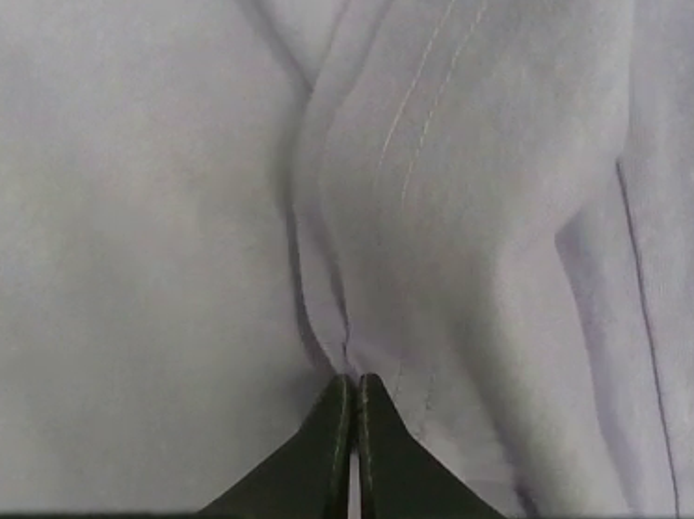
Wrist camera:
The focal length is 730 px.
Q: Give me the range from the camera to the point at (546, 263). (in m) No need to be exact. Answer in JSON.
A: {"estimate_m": 0.14}
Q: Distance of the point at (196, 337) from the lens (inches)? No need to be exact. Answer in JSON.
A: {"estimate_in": 6}
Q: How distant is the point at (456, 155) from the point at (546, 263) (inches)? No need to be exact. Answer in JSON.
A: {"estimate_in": 1}
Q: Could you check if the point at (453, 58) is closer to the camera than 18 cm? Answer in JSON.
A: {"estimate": true}
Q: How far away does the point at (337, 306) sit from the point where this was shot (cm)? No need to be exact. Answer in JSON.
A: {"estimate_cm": 15}
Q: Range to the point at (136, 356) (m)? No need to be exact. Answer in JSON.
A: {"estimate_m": 0.16}
